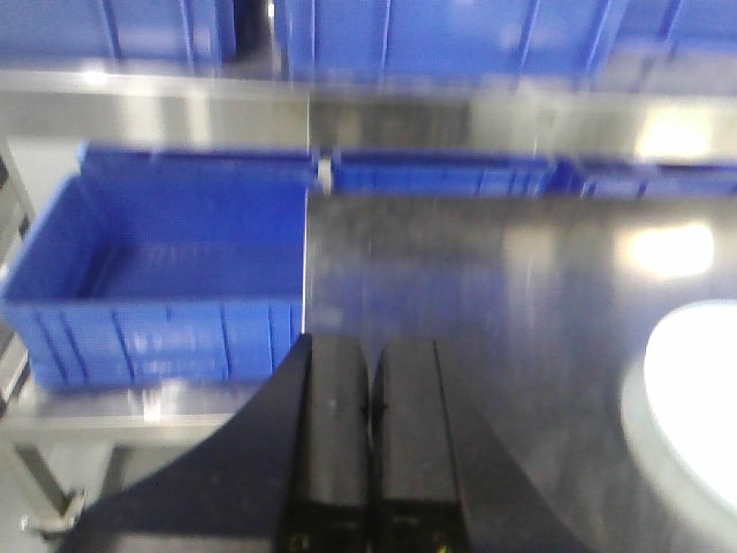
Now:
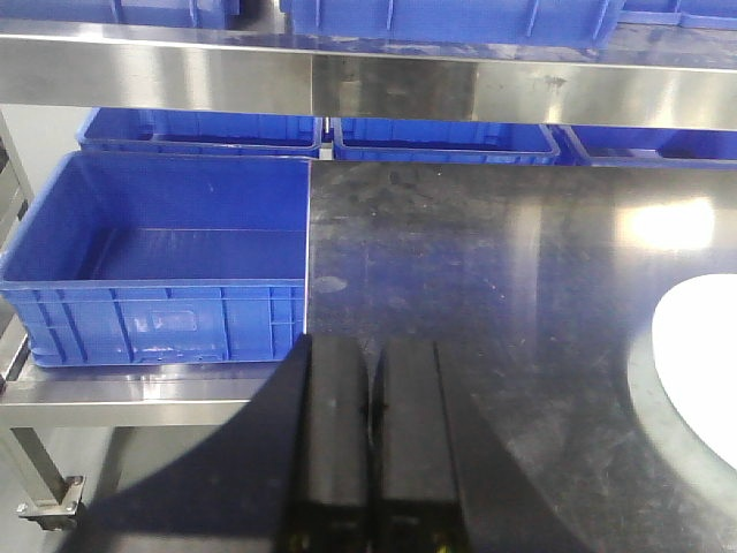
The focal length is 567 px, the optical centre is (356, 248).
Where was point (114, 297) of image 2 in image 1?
[114, 316]
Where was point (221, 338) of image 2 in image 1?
[221, 356]
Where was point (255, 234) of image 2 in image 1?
[254, 251]
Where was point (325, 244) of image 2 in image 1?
[322, 275]
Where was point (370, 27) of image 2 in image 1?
[367, 57]
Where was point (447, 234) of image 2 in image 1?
[444, 262]
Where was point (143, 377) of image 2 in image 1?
[143, 394]
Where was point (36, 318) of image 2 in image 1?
[37, 336]
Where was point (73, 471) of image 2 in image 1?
[74, 486]
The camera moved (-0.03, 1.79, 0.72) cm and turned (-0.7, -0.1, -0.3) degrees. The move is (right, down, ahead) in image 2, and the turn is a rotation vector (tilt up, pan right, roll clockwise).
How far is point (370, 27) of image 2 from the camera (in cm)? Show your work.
Same point in image 1: (367, 57)
Lens distortion: small
Corrected for the turn = (367, 57) rotated by (0.7, 0.1, 0.3) degrees = (369, 49)
Parallax in y = 49 - 27 = 22 px
Pixels from centre = 49 - 248 = -199 px
Depth = (focal length * move down - pixels from centre * move ahead) / parallax = (567 * 1.79 - (-199) * 0.72) / 22 = (1014.93 - (-143.28)) / 22 = 1158.21 / 22 = 52.6 cm
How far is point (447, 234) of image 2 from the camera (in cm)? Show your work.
Same point in image 1: (444, 262)
Lens distortion: small
Corrected for the turn = (444, 262) rotated by (0.7, 0.1, 0.3) degrees = (445, 256)
Parallax in y = 256 - 234 = 22 px
Pixels from centre = 256 - 248 = 8 px
Depth = (focal length * move down - pixels from centre * move ahead) / parallax = (567 * 1.79 - 8 * 0.72) / 22 = (1014.93 - 5.76) / 22 = 1009.17 / 22 = 45.9 cm
